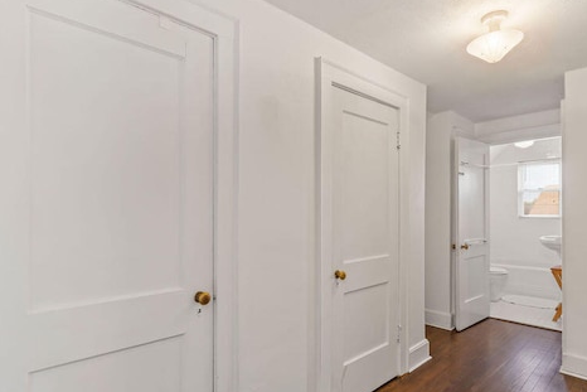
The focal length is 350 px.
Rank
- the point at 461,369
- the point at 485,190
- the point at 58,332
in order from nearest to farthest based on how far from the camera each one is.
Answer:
the point at 58,332 → the point at 461,369 → the point at 485,190

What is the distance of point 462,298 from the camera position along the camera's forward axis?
374 cm

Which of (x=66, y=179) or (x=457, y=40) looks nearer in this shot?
(x=66, y=179)

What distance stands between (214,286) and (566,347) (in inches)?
114

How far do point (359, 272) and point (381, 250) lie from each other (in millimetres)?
310

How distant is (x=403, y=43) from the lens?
2.39 m

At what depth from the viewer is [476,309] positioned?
3926mm

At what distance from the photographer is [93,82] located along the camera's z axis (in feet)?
4.42

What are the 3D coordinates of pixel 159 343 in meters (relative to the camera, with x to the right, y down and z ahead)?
(-0.56, 0.62, 1.45)

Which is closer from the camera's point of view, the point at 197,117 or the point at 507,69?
the point at 197,117

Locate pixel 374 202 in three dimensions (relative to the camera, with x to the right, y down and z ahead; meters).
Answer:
(0.59, 0.05, 2.55)

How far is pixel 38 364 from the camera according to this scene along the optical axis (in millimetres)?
1162

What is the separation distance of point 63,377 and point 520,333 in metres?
4.04

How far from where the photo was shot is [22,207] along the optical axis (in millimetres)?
1179

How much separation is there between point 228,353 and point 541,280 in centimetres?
532

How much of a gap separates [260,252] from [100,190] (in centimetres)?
79

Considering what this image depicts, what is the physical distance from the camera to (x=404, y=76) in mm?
2919

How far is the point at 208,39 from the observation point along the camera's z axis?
1683 millimetres

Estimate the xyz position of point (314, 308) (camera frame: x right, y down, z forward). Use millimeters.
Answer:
(126, 680, 2076)

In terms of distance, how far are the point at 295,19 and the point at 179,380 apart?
1.95 meters

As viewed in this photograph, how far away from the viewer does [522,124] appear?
3951 mm

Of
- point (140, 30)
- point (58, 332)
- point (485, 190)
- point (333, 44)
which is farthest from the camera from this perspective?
point (485, 190)
